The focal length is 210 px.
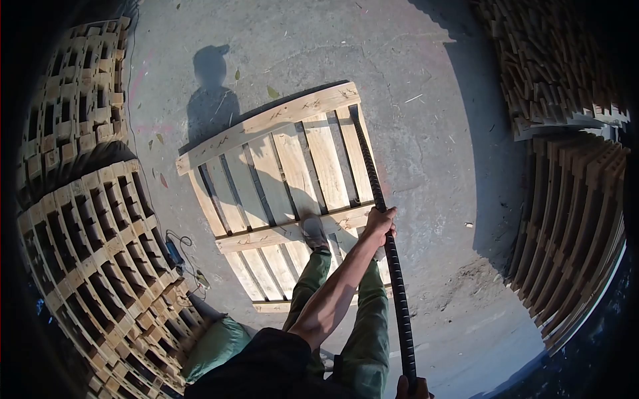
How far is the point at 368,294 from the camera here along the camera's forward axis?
2.387 ft

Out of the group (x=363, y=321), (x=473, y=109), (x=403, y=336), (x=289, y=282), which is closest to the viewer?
(x=403, y=336)

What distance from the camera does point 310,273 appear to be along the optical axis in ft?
2.562

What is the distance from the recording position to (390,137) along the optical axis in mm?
864

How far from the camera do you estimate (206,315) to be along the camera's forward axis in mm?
1407

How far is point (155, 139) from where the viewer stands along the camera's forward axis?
3.242ft

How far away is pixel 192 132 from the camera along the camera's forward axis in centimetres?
94.7

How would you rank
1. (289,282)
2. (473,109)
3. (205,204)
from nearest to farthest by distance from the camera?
(473,109), (205,204), (289,282)

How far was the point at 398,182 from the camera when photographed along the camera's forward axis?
3.042 feet

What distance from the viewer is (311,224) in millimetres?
929

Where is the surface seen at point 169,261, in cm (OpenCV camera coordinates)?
(-132.6, 51.6, 127.0)

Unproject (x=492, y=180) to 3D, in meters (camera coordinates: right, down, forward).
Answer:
(0.932, -0.112, 0.881)

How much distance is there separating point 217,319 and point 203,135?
61.03 inches

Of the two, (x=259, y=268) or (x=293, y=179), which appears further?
(x=259, y=268)

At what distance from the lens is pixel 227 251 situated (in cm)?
114.2

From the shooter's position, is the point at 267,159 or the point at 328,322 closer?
the point at 328,322

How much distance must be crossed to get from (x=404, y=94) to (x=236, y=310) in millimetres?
1917

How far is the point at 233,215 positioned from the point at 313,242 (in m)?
0.483

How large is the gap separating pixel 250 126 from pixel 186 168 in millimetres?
443

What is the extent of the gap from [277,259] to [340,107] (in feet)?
2.874

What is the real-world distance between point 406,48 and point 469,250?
4.030 feet

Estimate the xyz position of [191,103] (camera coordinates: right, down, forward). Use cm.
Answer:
(-79.4, -56.2, 88.9)

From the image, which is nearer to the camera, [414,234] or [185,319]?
[414,234]
